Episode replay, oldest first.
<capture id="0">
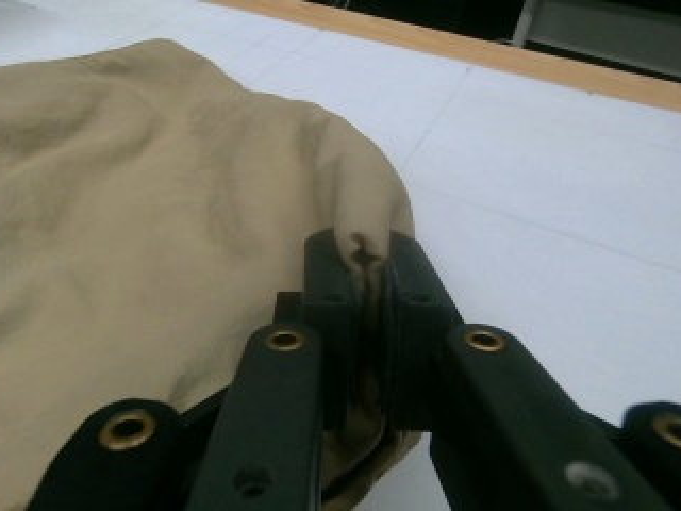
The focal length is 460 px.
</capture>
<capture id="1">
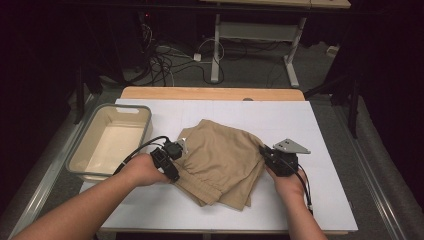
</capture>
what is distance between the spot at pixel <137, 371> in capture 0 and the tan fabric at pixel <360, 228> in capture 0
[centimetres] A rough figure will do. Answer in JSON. {"answer_cm": 10}
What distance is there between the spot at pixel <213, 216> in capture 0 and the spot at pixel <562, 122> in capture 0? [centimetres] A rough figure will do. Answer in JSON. {"answer_cm": 22}
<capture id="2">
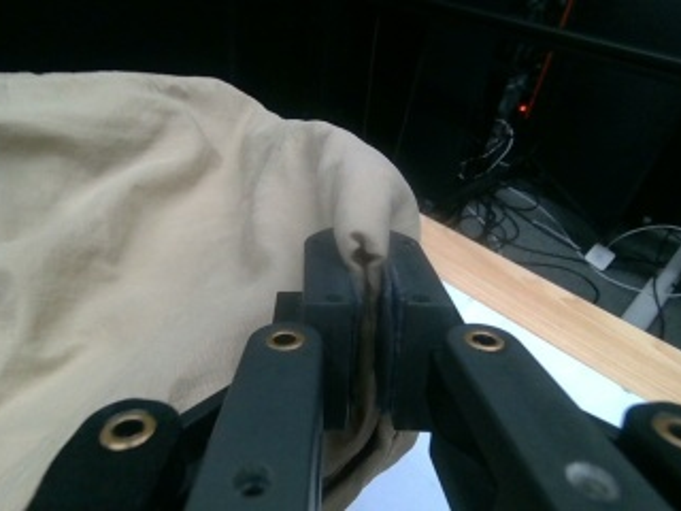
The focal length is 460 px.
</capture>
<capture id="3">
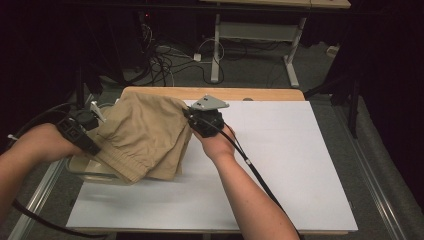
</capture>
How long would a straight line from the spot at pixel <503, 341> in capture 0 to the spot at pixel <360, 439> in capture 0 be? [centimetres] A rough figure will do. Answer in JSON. {"answer_cm": 4}
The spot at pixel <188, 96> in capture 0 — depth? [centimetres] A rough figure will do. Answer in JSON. {"answer_cm": 24}
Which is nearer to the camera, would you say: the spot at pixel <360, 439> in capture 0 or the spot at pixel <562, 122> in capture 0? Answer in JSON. {"answer": "spot at pixel <360, 439> in capture 0"}
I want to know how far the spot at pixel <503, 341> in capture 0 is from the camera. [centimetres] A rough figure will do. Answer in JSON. {"answer_cm": 7}
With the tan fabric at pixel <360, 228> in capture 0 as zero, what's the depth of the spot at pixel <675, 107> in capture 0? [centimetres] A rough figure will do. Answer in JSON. {"answer_cm": 21}
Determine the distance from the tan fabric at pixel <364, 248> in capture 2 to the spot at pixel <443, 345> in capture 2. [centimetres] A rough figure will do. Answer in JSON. {"answer_cm": 3}
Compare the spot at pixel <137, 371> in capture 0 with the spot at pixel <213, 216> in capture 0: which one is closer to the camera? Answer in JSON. {"answer": "spot at pixel <137, 371> in capture 0"}
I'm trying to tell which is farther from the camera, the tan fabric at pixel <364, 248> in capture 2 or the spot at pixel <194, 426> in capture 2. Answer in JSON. {"answer": "tan fabric at pixel <364, 248> in capture 2"}
